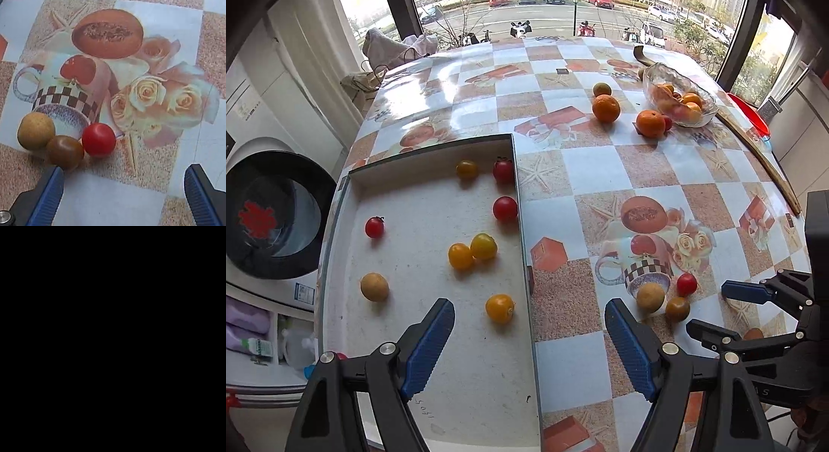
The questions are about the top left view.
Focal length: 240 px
**To grasp the red cherry tomato located at <98, 139>, what opening width is needed?**
2.0 centimeters

**what is distance of the tan round fruit located at <35, 130> to the camera**
14.0 centimeters

**Between the tan round fruit located at <35, 130> and the red cherry tomato located at <98, 139>, what's the distance?**
4.0 centimeters

**Tell me how far into the scene the dark brownish tomato located at <65, 152> sits, measured from the camera.**
13.6 centimeters

